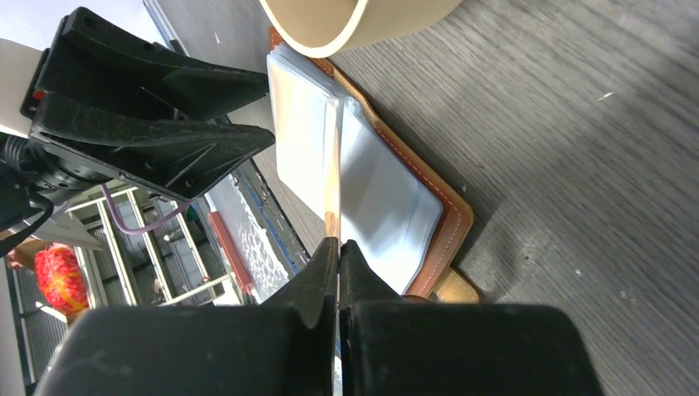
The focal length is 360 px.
(1) Is the surface at (56, 275) at a shallower depth than the surface at (678, 221)?
Solution: No
(2) What's the camera depth reading for the surface at (226, 225) in mm? Leave out the unit.
Solution: 822
(3) How far into the scene is the surface at (620, 201), counting from the camera in mm? Leave out the unit.
Solution: 86
(4) Guess how far the surface at (526, 41) is from the lens. (in mm) Leave out the unit.
Solution: 91
(5) What's the depth of the surface at (680, 237) in this frame in mm? Leave out the unit.
Solution: 79
